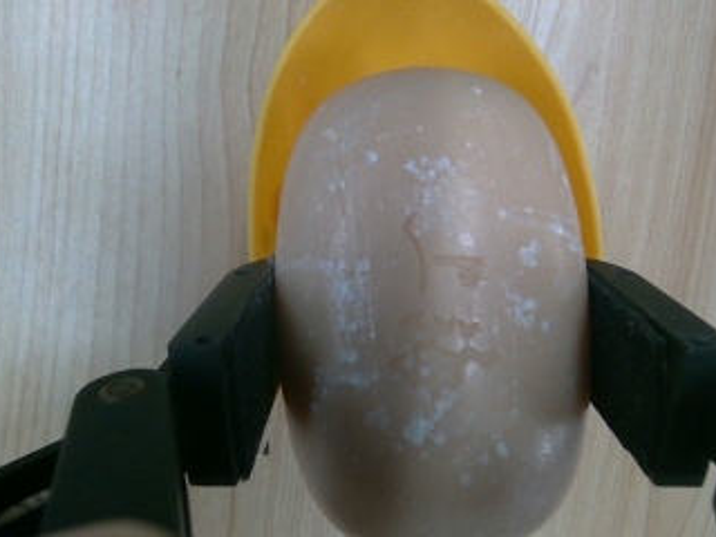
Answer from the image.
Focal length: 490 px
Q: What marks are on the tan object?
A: Whitish specks and faint engraved characters
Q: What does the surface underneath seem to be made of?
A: It seems to be made of light wood or a wood-look material.
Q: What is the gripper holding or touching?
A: It is holding a smooth, rounded tan object that looks like a bar of soap.
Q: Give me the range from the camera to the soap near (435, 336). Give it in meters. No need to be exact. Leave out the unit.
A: 0.07
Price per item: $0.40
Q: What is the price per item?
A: $0.40 per item
